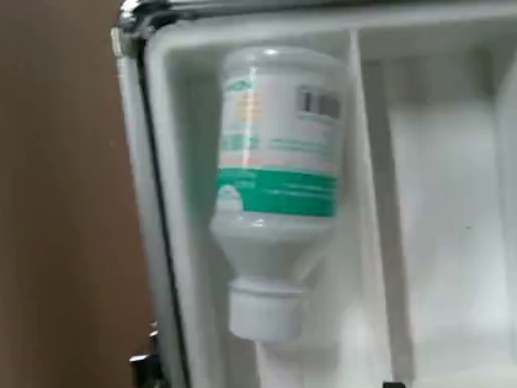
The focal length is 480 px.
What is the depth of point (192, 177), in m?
0.17
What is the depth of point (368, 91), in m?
0.20
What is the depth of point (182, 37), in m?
0.15
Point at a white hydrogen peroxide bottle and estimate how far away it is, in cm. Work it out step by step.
Position in the image: (283, 94)
Endpoints: (265, 341), (287, 47)
Size in the image = √((287 − 265)² + (341 − 47)²) = 295 px
Actual size ≈ 9.9 cm
Distance from the camera = focal length × actual size / size in the image = 480 × 9.9 / 295 = 16.1 cm
